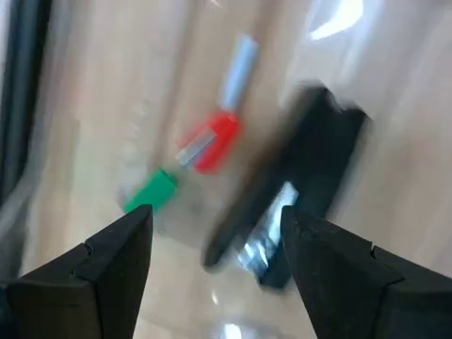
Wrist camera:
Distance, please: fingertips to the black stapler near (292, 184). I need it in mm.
75 millimeters
